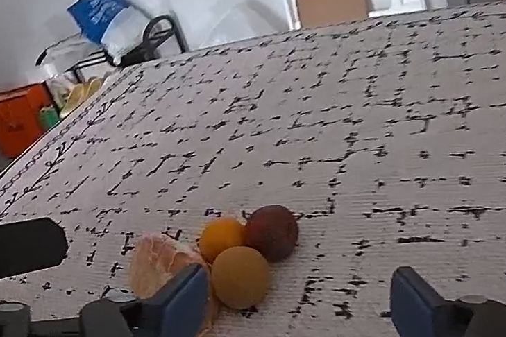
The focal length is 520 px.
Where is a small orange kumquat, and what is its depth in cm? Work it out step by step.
Position in the image: (220, 238)
Edges: (198, 250), (242, 223)
Size in the image = √((242 − 198)² + (250 − 223)²) = 52 px
Actual size ≈ 2.4 cm
Distance = focal length × actual size / size in the image = 520 × 2.4 / 52 = 24.0 cm
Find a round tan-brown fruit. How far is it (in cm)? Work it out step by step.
Position in the image: (241, 278)
Edges: (241, 246), (241, 310)
Size in the image = 310 − 246 = 64 px
Actual size ≈ 2.7 cm
Distance = focal length × actual size / size in the image = 520 × 2.7 / 64 = 21.9 cm
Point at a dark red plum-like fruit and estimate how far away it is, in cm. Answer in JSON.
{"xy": [273, 233], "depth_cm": 22.5}
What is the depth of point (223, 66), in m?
0.47
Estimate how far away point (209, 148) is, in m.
0.34
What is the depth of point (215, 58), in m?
0.50
